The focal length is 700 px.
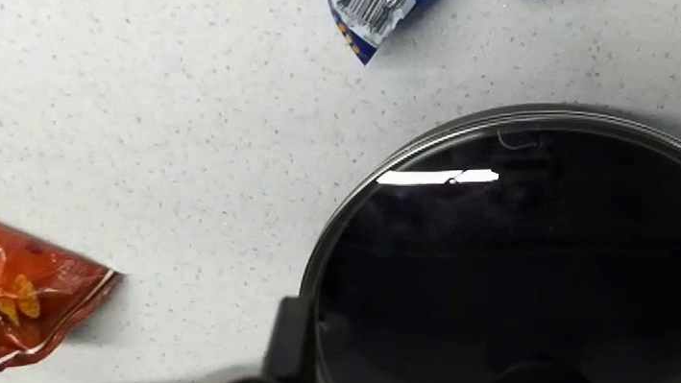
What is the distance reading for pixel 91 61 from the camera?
443mm

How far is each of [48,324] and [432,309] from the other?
261 millimetres

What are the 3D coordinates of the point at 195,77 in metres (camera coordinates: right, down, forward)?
(-0.087, -0.069, 0.435)

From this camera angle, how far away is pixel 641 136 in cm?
34.0

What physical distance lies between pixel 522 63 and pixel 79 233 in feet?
1.04

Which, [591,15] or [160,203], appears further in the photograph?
[160,203]

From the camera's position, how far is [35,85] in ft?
1.50

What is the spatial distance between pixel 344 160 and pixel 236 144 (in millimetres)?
69

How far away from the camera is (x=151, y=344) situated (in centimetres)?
52.6

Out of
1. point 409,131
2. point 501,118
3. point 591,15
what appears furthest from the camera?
point 409,131

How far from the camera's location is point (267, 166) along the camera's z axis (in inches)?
17.78

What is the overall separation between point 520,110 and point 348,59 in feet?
0.37

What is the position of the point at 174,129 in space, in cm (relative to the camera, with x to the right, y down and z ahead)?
(-10.5, -3.9, 45.2)

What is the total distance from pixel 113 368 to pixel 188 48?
0.26 meters

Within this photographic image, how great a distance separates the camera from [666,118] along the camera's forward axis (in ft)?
1.30

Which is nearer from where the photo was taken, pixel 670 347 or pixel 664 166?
pixel 664 166

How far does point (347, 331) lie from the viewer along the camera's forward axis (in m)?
0.46

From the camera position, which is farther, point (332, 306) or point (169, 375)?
point (169, 375)

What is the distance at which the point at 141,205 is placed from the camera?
0.48 meters

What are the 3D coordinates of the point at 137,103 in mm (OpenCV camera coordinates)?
(-126, -54, 449)

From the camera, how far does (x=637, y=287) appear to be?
0.43 meters

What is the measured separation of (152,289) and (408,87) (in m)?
0.24

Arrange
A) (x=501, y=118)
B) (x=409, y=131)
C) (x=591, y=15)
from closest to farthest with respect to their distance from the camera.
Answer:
(x=501, y=118)
(x=591, y=15)
(x=409, y=131)
